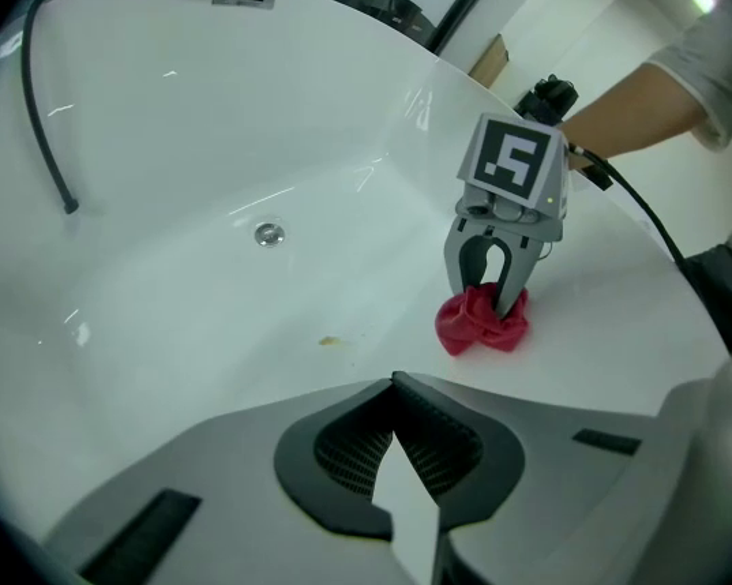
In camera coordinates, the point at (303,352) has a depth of 372 millimeters.
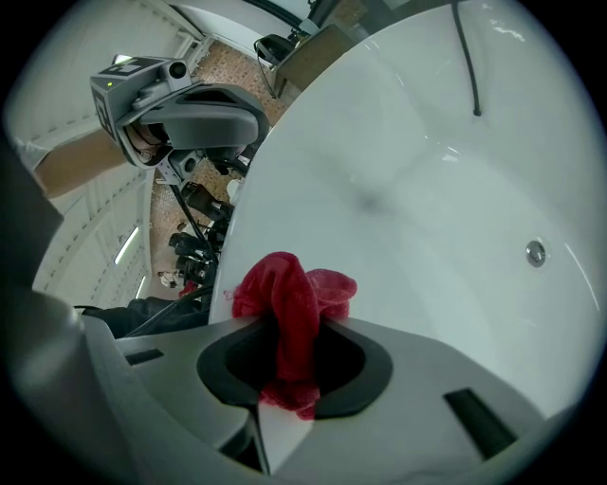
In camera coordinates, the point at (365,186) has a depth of 510 millimeters.
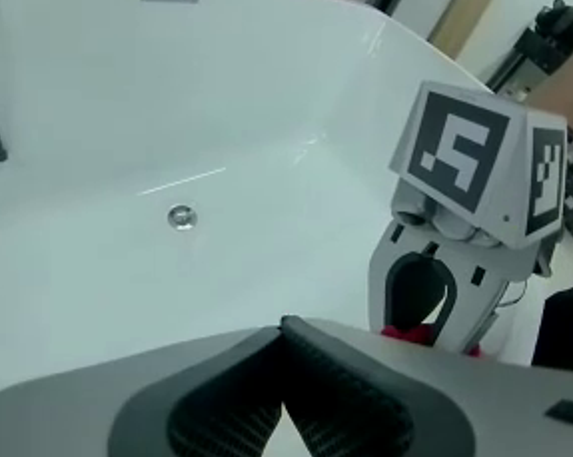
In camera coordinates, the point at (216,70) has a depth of 561 millimeters.
